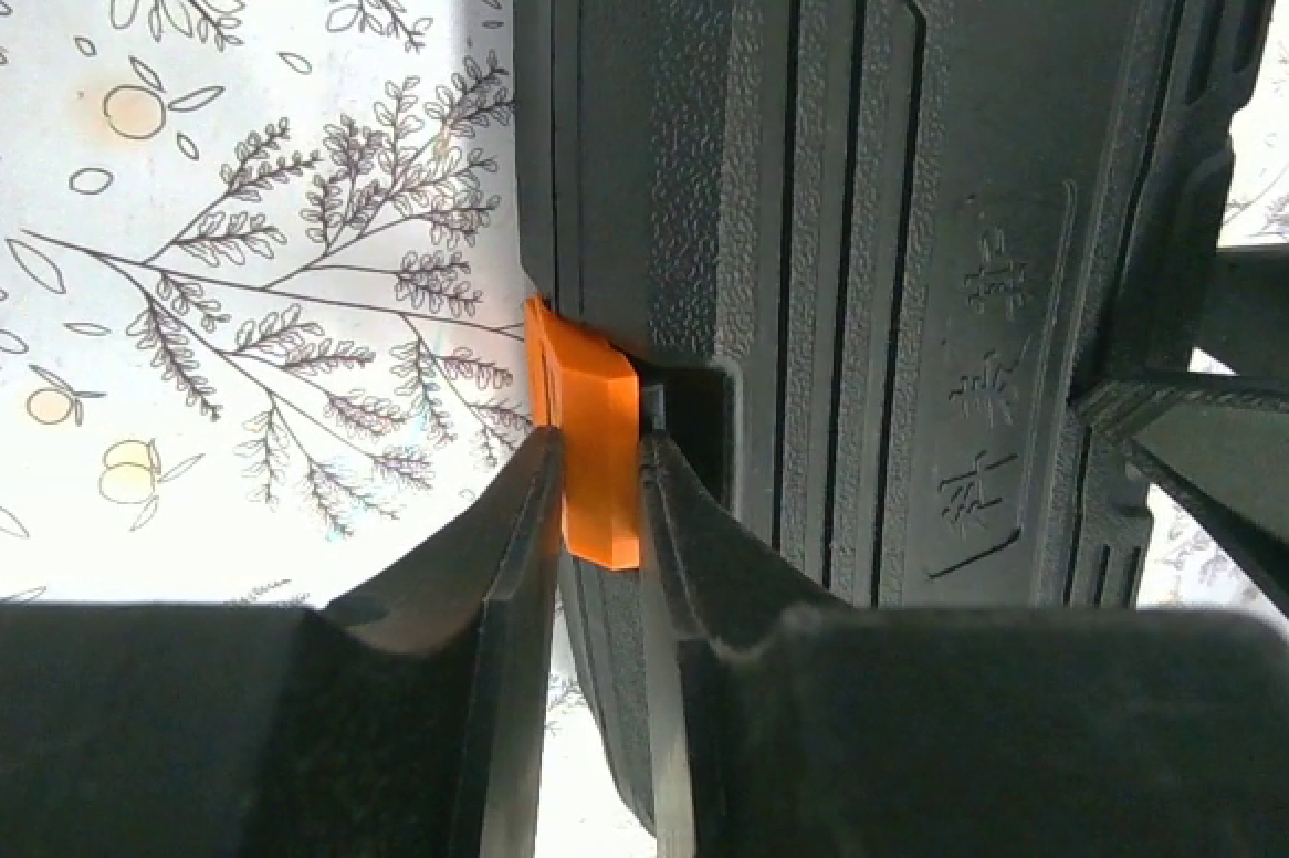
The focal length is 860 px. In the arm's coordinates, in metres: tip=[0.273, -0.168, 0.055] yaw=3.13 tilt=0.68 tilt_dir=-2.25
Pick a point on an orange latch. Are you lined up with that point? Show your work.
Orange latch: at (584, 381)
Spot straight below the gripper: (522, 374)
Gap right in the picture: about -0.006 m, after correcting for the viewing angle (in raw pixels, the point is right of the landing spot)
Gap up in the picture: about 0.016 m
Picture right, in the arm's axes = (cos(yaw), sin(yaw)) = (cos(3.13), sin(3.13)) = (-1.000, 0.012)
Picture up, in the arm's axes = (-sin(yaw), cos(yaw)) = (-0.012, -1.000)
Move = gap right * picture right + gap up * picture up = -0.006 * (-1.000, 0.012) + 0.016 * (-0.012, -1.000) = (0.006, -0.016) m
New position = tip + move = (0.273, -0.168) + (0.006, -0.016) = (0.279, -0.184) m
Length of the move = sqrt(0.006^2 + (-0.016)^2) = 0.017 m
Lined up (within 0.02 m)? 0.017 < 0.02, so yes
